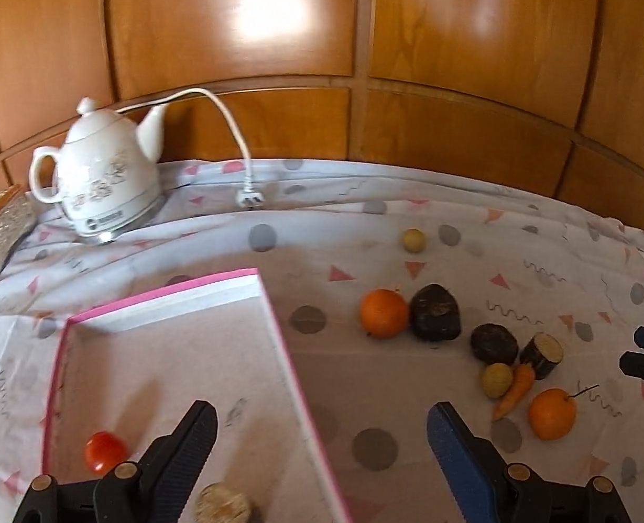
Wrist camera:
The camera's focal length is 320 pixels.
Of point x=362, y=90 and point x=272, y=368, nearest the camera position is point x=272, y=368.
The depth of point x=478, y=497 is 58 mm.
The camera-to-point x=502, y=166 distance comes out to 466 mm.
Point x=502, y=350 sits 225 mm from the camera.
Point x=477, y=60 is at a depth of 366 mm.
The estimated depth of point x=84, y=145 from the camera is 309 mm.
